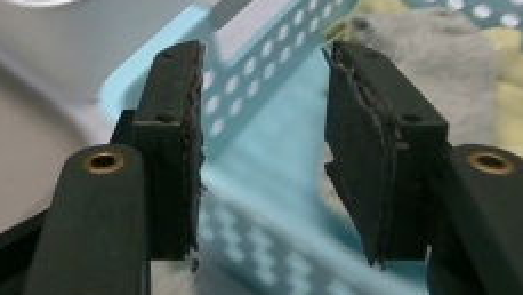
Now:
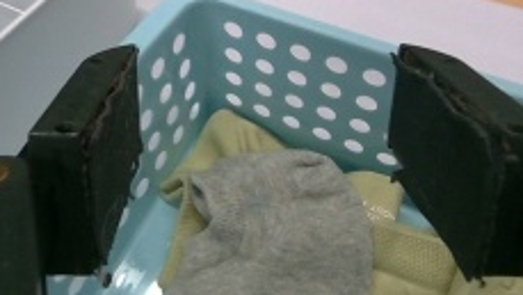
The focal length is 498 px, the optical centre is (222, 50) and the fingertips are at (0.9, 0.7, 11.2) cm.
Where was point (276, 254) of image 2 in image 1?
[422, 59]
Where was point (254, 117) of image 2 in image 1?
out of view
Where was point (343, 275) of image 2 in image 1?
[476, 76]
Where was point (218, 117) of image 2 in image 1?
out of view
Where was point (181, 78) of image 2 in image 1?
out of view
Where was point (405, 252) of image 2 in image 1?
out of view
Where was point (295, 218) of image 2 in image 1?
[437, 39]
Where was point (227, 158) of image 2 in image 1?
[379, 11]
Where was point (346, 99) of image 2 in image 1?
out of view
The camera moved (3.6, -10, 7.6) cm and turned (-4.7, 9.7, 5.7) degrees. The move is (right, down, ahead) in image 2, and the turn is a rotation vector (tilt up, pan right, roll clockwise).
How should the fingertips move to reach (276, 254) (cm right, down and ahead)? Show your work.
In image 1: (422, 59)
Lens distortion: small
Without the rotation = (422, 59) rotated by (4.7, -9.7, -5.7) degrees = (328, 4)
Shift in y = 4 - 254 = -250 px
Pixels from centre = 4 - 50 = -46 px
Depth = (focal length · move down - pixels from centre · move ahead) / shift = (498 · (-10) - (-46) · 7.6) / (-250) = (-4980 - (-349.6)) / (-250) = -4630.4 / (-250) = 18.5 cm
Right of the camera = (x - centre x) · depth / focal length = (276 - 222) · 18.5 / 498 = 2.0 cm
Down from the camera = (y - centre y) · depth / focal length = (254 - 50) · 18.5 / 498 = 7.6 cm
Offset = (right, down, depth) - fingertips = (2.0, 7.6, 18.5) - (0.9, 0.7, 11.2) = (1.1, 6.9, 7.3) cm
Between the fingers? no
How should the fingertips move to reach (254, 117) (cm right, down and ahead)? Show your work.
In image 1: out of view, so can't triangulate
Depth ≈ 24.2 cm
Right of the camera = (x - centre x) · depth / focal length = (254 - 222) · 24.2 / 498 = 1.6 cm
Down from the camera = (y - centre y) · depth / focal length = (117 - 50) · 24.2 / 498 = 3.3 cm
Offset = (right, down, depth) - fingertips = (1.6, 3.3, 24.2) - (0.9, 0.7, 11.2) = (0.7, 2.6, 13.0) cm
Between the fingers? no
